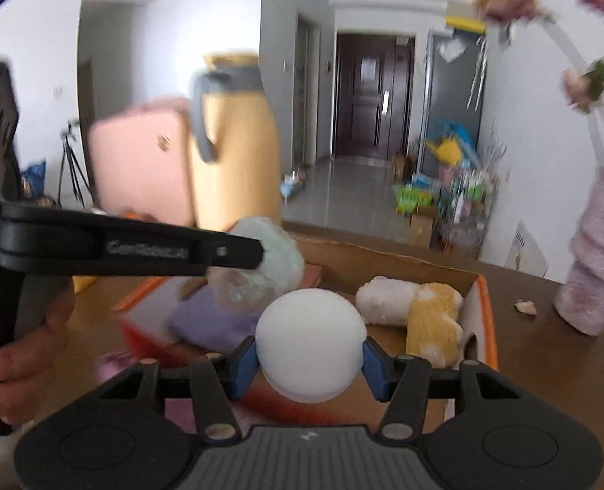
Question: The white-and-yellow plush toy at [415, 308] farther than the smooth ball at [310, 344] by? Give it in cm. A rough figure will do. Answer in a sentence.
Answer: From the viewpoint, the white-and-yellow plush toy at [415, 308] is farther than the smooth ball at [310, 344] by approximately 18cm.

Question: The lilac cloth at [212, 320] — depth? Give it in cm. A rough figure will do. Answer in a sentence.
Answer: In this image, the depth of the lilac cloth at [212, 320] is roughly 29cm.

Question: Which is more close to camera, the spot at [158, 301] or the spot at [173, 69]? Answer in a sentence.
Answer: Between the spot at [158, 301] and the spot at [173, 69], the one that comes first in depth is the spot at [158, 301].

